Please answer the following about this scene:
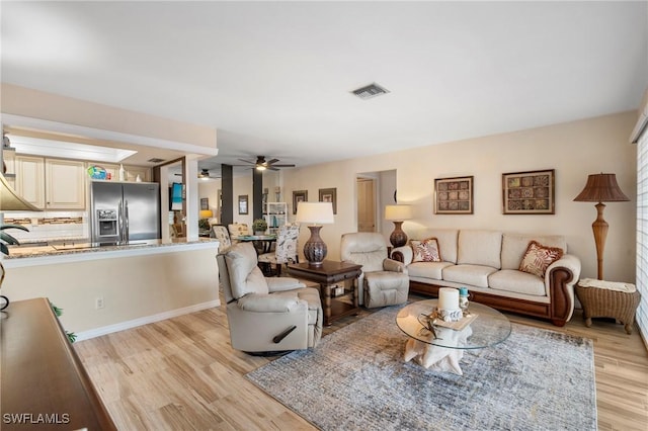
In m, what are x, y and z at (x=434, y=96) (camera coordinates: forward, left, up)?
(3.04, -1.12, 1.20)

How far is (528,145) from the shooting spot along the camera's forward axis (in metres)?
4.25

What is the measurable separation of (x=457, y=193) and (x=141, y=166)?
17.7 ft

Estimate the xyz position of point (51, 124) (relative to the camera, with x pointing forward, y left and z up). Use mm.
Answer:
(2787, 2533, 841)

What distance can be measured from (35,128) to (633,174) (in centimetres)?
633

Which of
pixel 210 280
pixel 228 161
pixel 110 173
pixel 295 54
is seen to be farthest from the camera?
pixel 228 161

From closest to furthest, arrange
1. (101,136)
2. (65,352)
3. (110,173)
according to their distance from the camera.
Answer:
(65,352) → (101,136) → (110,173)

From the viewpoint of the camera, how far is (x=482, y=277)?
12.5 ft

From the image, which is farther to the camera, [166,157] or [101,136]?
[166,157]

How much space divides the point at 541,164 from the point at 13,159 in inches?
280

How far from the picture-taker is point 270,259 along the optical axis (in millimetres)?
5734

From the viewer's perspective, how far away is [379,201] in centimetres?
771

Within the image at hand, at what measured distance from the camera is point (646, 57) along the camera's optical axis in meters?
2.29

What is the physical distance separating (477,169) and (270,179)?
570 centimetres

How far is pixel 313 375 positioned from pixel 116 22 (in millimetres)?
2742

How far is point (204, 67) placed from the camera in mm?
2371

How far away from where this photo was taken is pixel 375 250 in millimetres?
4367

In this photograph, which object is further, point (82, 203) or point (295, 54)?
point (82, 203)

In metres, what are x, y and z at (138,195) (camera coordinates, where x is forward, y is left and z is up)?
(4.78, 2.96, 0.31)

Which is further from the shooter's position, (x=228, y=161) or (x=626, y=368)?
(x=228, y=161)

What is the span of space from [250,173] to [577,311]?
7.71 metres

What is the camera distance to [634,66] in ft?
8.02

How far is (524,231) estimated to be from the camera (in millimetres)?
4297
